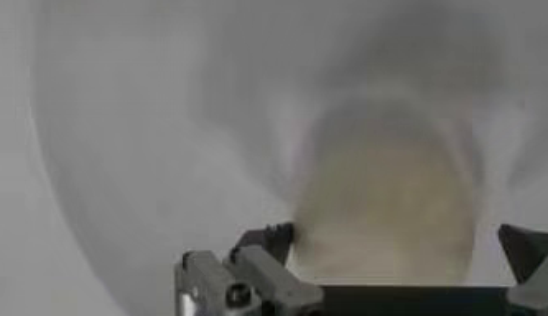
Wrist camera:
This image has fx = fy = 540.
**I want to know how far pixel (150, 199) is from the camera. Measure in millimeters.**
248

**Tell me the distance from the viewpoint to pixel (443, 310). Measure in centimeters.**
14.7

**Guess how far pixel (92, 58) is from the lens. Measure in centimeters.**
23.5

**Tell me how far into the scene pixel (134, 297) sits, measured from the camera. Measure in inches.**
9.8

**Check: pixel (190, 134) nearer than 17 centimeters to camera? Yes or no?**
no

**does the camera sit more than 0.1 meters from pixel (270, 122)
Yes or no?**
yes

